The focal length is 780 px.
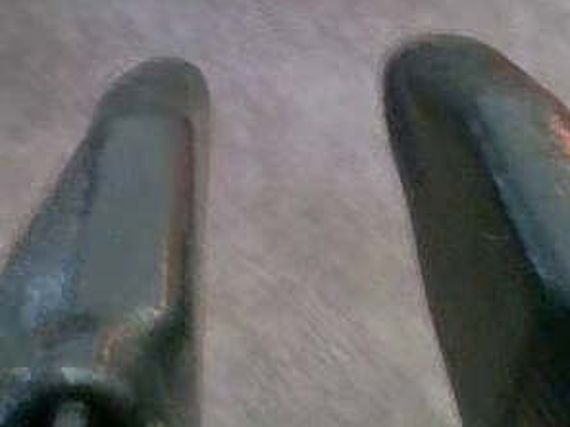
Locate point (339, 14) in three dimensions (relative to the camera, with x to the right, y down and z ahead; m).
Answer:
(0.031, -0.114, 0.438)

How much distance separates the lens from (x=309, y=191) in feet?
1.251

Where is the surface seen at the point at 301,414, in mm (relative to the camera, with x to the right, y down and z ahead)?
(6, 85, 353)

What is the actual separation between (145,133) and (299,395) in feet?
0.971

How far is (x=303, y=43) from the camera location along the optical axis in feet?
1.394

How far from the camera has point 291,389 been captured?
35.4 centimetres

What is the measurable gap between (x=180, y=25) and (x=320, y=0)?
83 mm

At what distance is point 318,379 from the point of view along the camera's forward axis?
1.167 ft

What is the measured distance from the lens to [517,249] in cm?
6.5

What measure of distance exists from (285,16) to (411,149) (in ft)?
1.185

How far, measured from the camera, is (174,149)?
7.0 centimetres

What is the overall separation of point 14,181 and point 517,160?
35.2cm

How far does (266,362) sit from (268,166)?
94mm

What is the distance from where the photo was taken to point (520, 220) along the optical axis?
0.214 feet

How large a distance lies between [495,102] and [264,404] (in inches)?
11.56

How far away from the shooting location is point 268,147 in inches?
15.39

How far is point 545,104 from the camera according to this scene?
0.075 m

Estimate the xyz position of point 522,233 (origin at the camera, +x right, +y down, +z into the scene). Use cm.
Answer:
(1.9, 0.1, 6.5)
